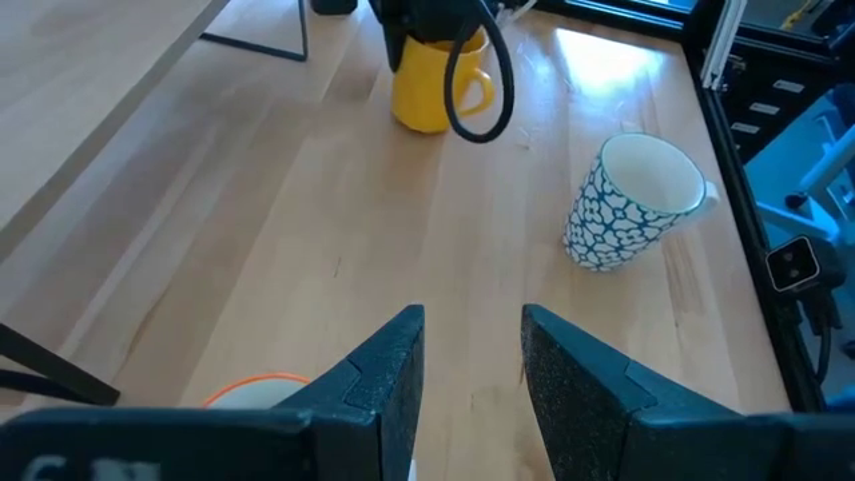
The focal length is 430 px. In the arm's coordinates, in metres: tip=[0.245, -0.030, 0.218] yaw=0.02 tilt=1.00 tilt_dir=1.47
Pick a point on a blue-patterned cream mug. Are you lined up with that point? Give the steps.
Blue-patterned cream mug: pixel (643, 173)
Where the gripper would land if it went straight down: (390, 473)
Gap right in the picture ≈ 0.193 m
Gap up in the picture ≈ 0.216 m
Picture right, in the arm's axes = (cos(yaw), sin(yaw)) = (cos(0.02), sin(0.02)) = (1.000, 0.020)
Picture up, in the arm's axes = (-sin(yaw), cos(yaw)) = (-0.020, 1.000)
Move = gap right * picture right + gap up * picture up = 0.193 * (1.000, 0.020) + 0.216 * (-0.020, 1.000) = (0.189, 0.220) m
New position = tip + move = (0.245, -0.030) + (0.189, 0.220) = (0.434, 0.190) m
Distance to move = sqrt(0.189^2 + 0.220^2) = 0.290 m
Lined up (within 0.02 m)? 0.290 >= 0.02, so no
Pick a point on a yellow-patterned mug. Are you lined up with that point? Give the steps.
Yellow-patterned mug: pixel (417, 84)
Where the gripper would land if it went straight down: (390, 473)
Gap right in the picture ≈ 0.001 m
Gap up in the picture ≈ 0.320 m
Picture right, in the arm's axes = (cos(yaw), sin(yaw)) = (cos(0.02), sin(0.02)) = (1.000, 0.020)
Picture up, in the arm's axes = (-sin(yaw), cos(yaw)) = (-0.020, 1.000)
Move = gap right * picture right + gap up * picture up = 0.001 * (1.000, 0.020) + 0.320 * (-0.020, 1.000) = (-0.005, 0.320) m
New position = tip + move = (0.245, -0.030) + (-0.005, 0.320) = (0.240, 0.290) m
Distance to move = sqrt((-0.005)^2 + 0.320^2) = 0.320 m
Lined up (within 0.02 m)? 0.320 >= 0.02, so no
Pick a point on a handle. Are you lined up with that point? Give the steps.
Handle: pixel (476, 75)
Where the gripper would land if it went straight down: (390, 473)
Gap right in the picture ≈ 0.054 m
Gap up in the picture ≈ 0.321 m
Picture right, in the arm's axes = (cos(yaw), sin(yaw)) = (cos(0.02), sin(0.02)) = (1.000, 0.020)
Picture up, in the arm's axes = (-sin(yaw), cos(yaw)) = (-0.020, 1.000)
Move = gap right * picture right + gap up * picture up = 0.054 * (1.000, 0.020) + 0.321 * (-0.020, 1.000) = (0.048, 0.322) m
New position = tip + move = (0.245, -0.030) + (0.048, 0.322) = (0.293, 0.292) m
Distance to move = sqrt(0.048^2 + 0.322^2) = 0.326 m
Lined up (within 0.02 m)? 0.326 >= 0.02, so no
